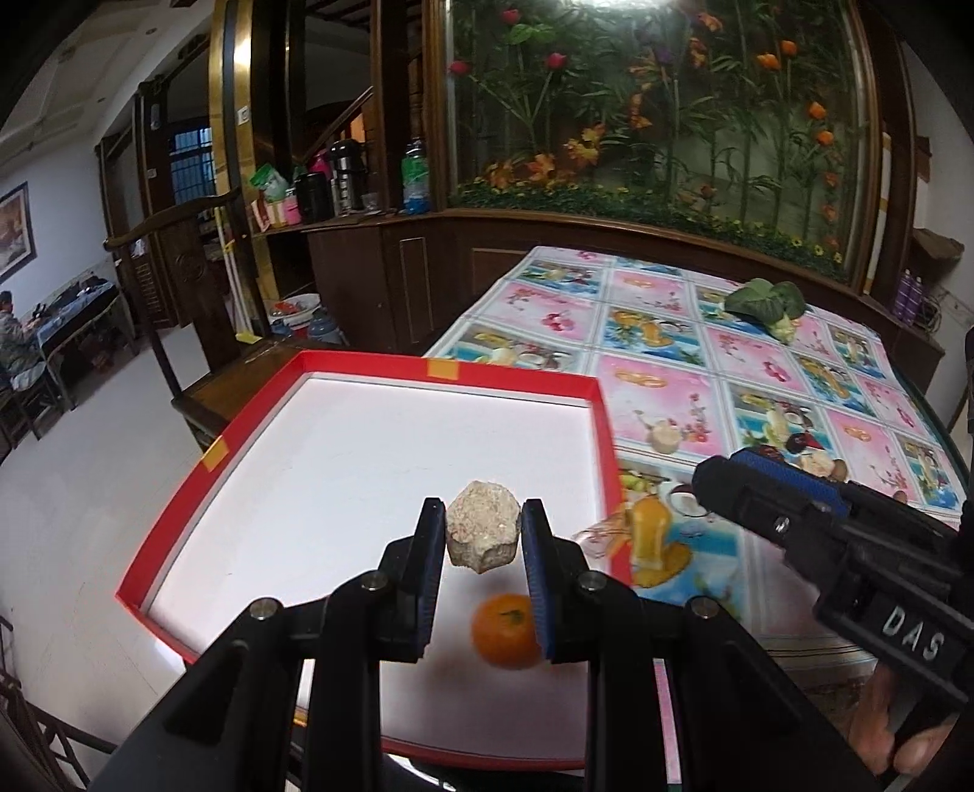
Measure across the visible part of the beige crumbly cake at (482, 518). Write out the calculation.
Physical span: about 3.0 cm
Opposite edges: (480, 574), (485, 481)
Apparent span = sqrt((485 - 480)^2 + (574 - 481)^2) = 93 px
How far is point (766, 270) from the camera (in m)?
1.011
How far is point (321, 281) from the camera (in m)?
1.541
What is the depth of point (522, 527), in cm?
11.2
